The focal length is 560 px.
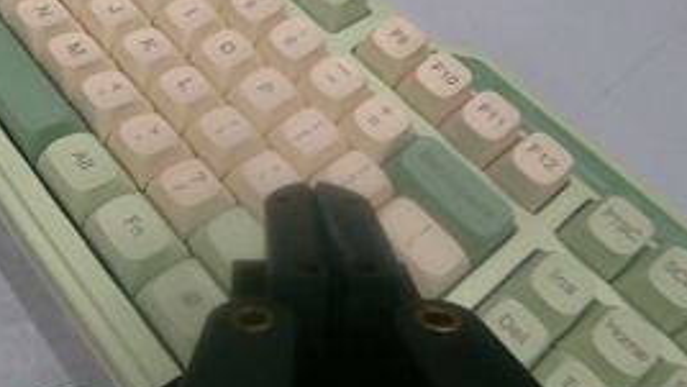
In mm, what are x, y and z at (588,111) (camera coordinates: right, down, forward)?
(100, -34, 249)

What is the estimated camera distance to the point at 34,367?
0.130 metres

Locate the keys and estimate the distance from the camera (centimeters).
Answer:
(237, 139), 15.0 centimeters

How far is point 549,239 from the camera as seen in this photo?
0.534ft

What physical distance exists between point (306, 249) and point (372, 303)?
14 mm

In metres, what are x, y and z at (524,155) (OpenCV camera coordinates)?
(0.050, -0.011, 0.165)

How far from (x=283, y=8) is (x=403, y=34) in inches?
1.53

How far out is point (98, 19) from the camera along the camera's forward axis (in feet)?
0.533

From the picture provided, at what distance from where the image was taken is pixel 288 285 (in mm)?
78

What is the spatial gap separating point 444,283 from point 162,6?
12.1 centimetres

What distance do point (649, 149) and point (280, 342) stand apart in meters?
0.224

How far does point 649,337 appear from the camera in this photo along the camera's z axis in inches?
5.67

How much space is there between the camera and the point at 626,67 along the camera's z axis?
0.900ft

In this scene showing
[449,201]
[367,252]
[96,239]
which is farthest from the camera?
[449,201]

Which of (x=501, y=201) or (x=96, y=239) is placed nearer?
(x=96, y=239)

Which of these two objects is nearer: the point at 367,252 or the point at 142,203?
the point at 367,252

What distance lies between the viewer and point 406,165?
15.7 cm

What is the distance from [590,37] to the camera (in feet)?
0.920
